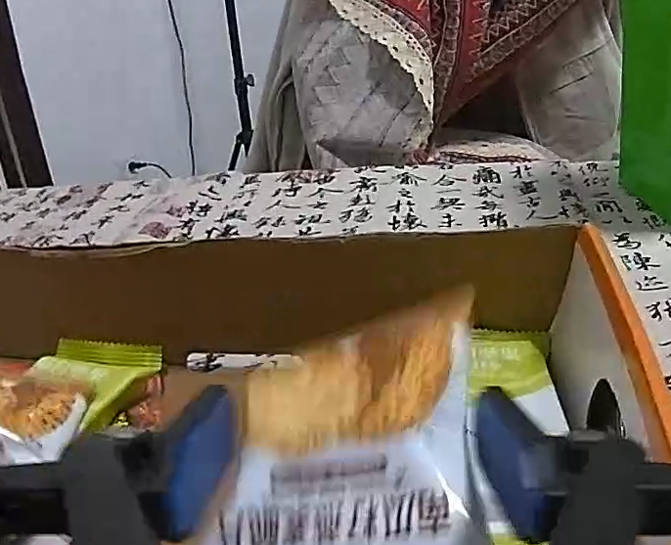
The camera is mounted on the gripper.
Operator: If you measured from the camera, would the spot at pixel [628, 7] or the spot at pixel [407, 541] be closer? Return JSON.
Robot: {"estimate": "spot at pixel [407, 541]"}
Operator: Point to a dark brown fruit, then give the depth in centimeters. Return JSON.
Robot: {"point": null, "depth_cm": null}
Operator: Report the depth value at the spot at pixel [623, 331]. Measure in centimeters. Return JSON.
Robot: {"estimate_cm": 22.9}
